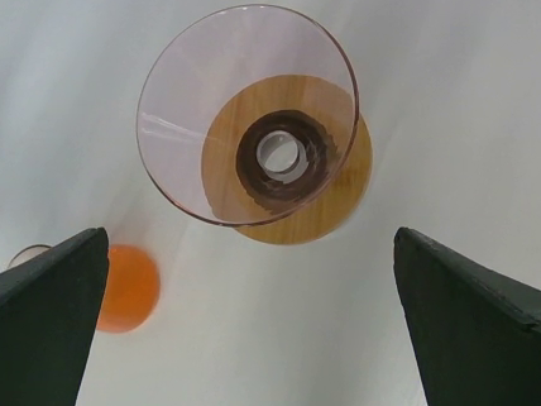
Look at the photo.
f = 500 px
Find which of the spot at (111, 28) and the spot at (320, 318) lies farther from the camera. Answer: the spot at (111, 28)
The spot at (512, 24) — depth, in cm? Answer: 44.9 centimetres
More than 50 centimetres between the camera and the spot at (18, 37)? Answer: yes
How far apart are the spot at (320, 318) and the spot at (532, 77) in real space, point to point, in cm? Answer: 28.5 centimetres
